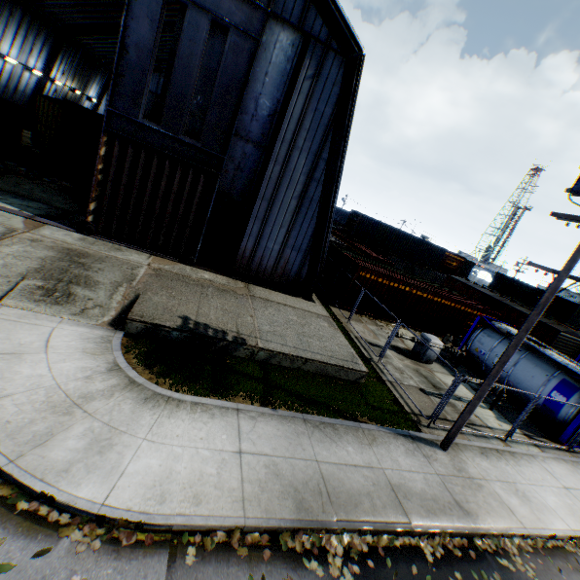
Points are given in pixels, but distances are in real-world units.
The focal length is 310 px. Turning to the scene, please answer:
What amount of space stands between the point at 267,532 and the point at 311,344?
6732 mm

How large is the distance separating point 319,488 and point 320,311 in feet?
31.8

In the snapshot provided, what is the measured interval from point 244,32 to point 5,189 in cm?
1296

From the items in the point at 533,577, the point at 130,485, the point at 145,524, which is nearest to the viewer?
the point at 145,524

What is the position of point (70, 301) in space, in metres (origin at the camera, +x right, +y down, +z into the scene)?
(-6.37, 0.34, 9.16)

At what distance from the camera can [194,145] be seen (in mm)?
13036

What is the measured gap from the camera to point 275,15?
1205cm

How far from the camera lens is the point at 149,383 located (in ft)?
24.7

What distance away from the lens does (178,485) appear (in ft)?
18.1

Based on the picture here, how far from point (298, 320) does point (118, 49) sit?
39.6 ft

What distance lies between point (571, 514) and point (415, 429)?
481 centimetres

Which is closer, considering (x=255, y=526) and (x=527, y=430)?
(x=255, y=526)

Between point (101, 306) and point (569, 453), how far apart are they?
1869cm

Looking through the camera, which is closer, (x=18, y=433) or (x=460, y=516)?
(x=18, y=433)

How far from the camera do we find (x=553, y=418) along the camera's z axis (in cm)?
1370

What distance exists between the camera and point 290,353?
34.3 feet

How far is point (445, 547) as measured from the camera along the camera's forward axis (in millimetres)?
6564

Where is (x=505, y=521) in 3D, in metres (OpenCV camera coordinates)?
(5.44, 5.83, 7.66)

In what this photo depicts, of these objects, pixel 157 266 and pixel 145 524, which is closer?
pixel 145 524

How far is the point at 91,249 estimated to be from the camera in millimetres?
12237

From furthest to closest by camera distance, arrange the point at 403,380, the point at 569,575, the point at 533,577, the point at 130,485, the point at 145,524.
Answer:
the point at 403,380, the point at 569,575, the point at 533,577, the point at 130,485, the point at 145,524

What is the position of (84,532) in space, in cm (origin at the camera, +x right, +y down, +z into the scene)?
(-302, 357, 457)

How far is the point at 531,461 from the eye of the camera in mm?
10834
